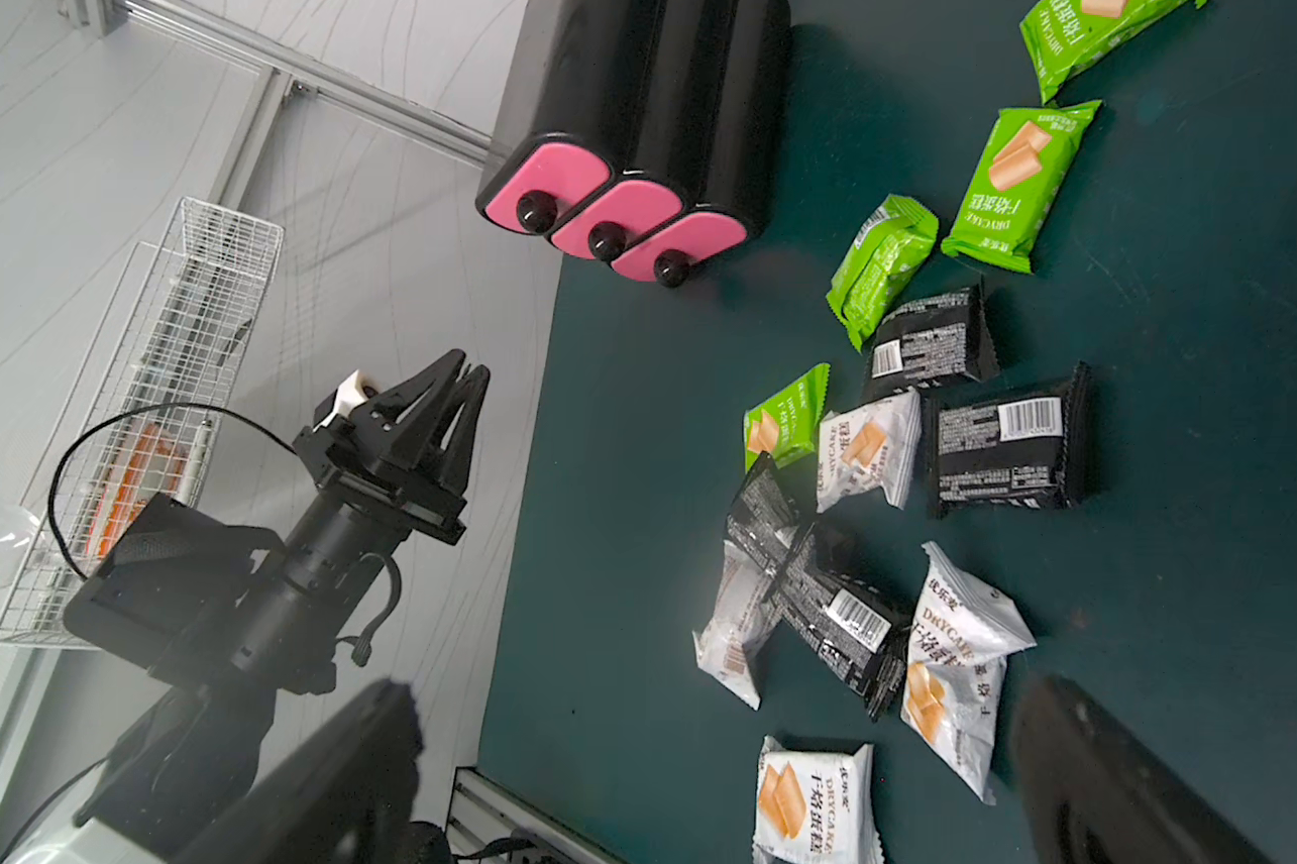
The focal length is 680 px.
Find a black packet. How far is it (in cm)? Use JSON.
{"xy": [1008, 446], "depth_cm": 29.2}
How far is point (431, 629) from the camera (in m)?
0.828
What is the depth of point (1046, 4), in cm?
33.8
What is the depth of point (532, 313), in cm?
101.1
